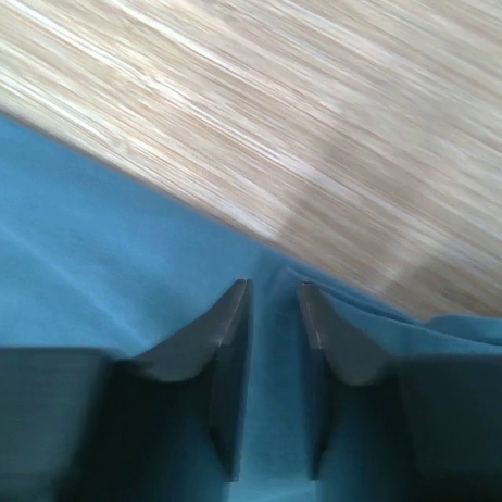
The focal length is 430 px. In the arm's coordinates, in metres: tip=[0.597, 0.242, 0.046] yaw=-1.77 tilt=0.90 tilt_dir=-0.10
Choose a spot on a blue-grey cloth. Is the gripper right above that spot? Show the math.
Blue-grey cloth: at (57, 251)
Spot straight below the gripper: (277, 287)
Offset right in the image ≈ -0.094 m
Offset up in the image ≈ 0.013 m
Image right, in the arm's axes = (cos(yaw), sin(yaw)) = (cos(-1.77), sin(-1.77)) = (-0.198, -0.980)
Image up, in the arm's axes = (-sin(yaw), cos(yaw)) = (0.980, -0.198)
Move = offset right × image right + offset up × image up = -0.094 × (-0.198, -0.980) + 0.013 × (0.980, -0.198) = (0.031, 0.090) m
Target = tip + move = (0.597, 0.242) + (0.031, 0.090) = (0.628, 0.332) m
Distance to move = √(0.031² + 0.090²) = 0.095 m
Lined up (within 0.02 m)? 0.095 ≥ 0.02, so no
